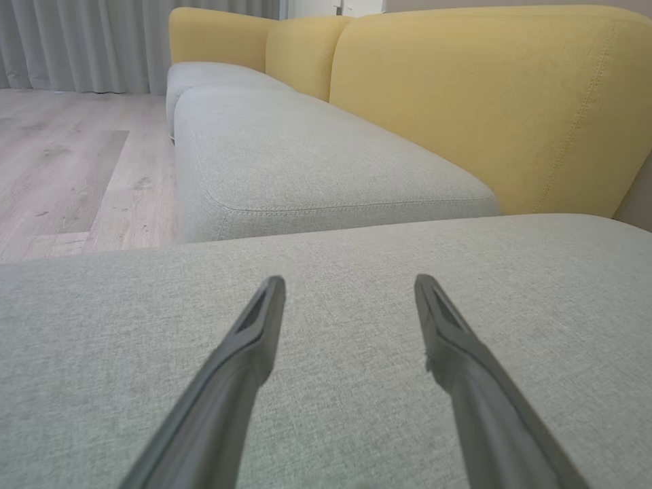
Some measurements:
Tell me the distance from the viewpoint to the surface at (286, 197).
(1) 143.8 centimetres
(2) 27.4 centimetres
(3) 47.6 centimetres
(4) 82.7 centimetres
3
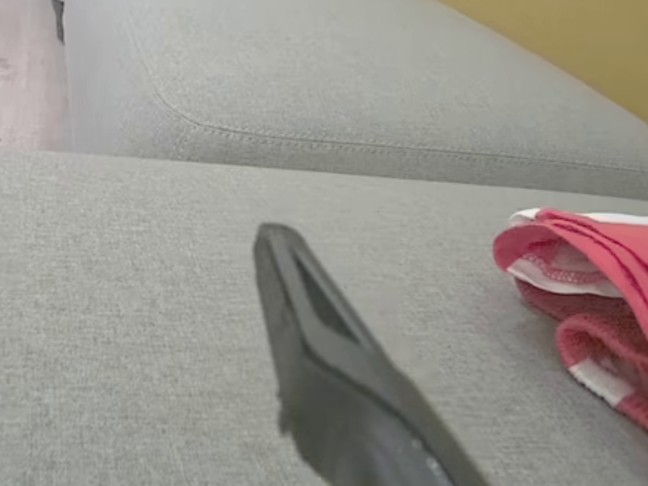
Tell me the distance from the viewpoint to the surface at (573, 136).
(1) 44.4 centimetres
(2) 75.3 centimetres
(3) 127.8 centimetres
2
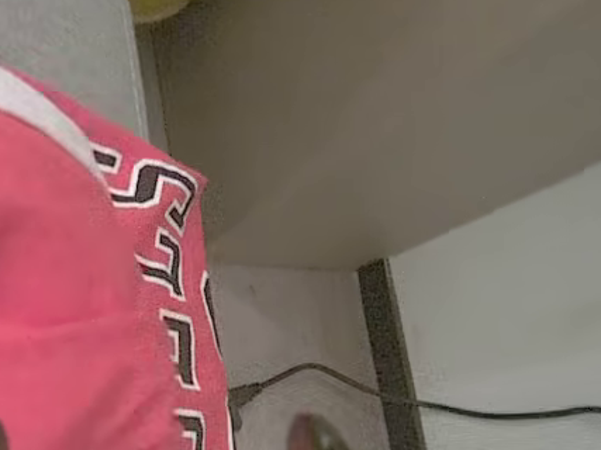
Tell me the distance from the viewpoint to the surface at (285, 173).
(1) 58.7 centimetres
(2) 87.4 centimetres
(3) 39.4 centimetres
1
